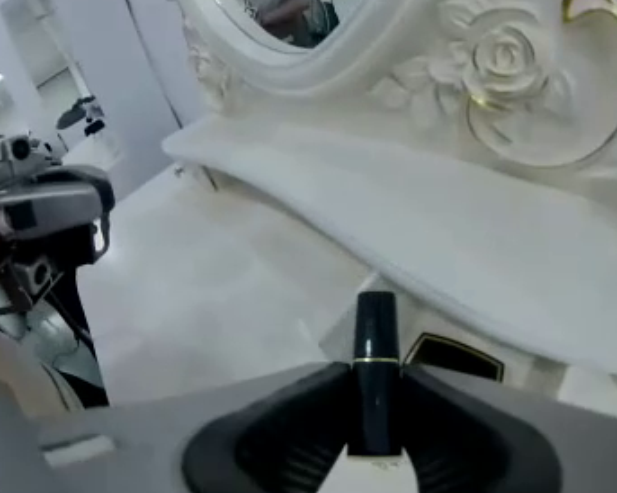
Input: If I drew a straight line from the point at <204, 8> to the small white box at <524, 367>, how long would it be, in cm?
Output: 60.0 centimeters
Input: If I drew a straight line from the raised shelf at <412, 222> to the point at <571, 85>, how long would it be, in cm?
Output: 14.5 centimeters
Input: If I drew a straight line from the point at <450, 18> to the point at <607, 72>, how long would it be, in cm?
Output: 11.3 centimeters
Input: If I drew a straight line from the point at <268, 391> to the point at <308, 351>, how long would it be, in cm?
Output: 16.9 centimeters
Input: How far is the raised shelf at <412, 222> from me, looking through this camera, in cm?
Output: 18.3 centimeters
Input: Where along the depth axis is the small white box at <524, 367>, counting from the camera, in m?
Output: 0.148 meters
